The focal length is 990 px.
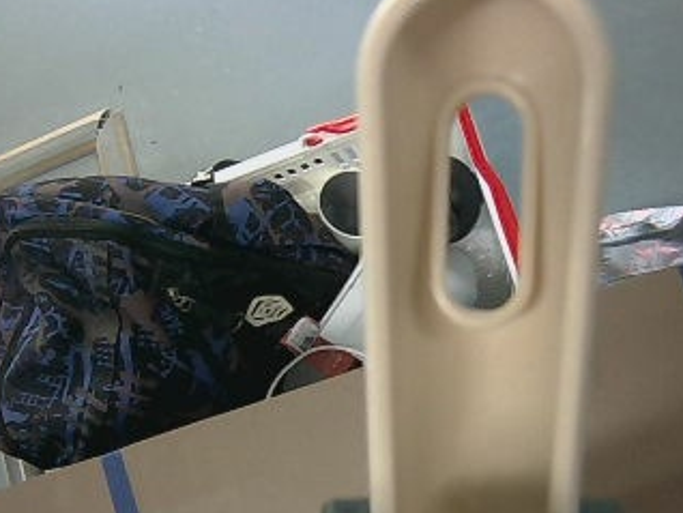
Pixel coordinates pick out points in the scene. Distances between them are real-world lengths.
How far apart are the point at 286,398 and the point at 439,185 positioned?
24.6 centimetres

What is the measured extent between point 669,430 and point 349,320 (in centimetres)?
81.0

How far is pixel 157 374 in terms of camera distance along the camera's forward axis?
108.3cm

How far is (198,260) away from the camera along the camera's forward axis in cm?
105.9

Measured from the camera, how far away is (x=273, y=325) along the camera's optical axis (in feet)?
3.770

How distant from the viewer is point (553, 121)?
0.130 metres

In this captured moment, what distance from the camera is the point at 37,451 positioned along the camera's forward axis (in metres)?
1.078

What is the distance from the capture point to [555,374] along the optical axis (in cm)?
13.8

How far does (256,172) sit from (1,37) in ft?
2.240

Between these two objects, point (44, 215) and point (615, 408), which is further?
point (44, 215)

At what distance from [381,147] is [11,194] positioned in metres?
0.990

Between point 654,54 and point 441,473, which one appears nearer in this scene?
point 441,473

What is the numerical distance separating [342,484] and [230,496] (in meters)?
0.044

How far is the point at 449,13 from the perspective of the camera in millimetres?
126

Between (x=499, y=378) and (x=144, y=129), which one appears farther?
(x=144, y=129)

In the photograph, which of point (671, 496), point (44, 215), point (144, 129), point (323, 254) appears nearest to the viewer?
point (671, 496)

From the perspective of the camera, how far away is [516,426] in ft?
0.465

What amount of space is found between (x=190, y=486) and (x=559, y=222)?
0.281 metres

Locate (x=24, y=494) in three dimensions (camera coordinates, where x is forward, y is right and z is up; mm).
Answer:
(400, -127, -96)

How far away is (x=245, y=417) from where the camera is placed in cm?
37.8

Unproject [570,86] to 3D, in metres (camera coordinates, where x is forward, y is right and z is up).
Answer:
(0.125, 0.029, 0.021)

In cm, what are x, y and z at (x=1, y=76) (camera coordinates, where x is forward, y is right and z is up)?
(155.0, -51.0, 26.8)

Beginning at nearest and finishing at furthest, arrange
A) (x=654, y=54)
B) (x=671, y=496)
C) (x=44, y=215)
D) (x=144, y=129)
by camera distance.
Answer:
1. (x=671, y=496)
2. (x=44, y=215)
3. (x=654, y=54)
4. (x=144, y=129)
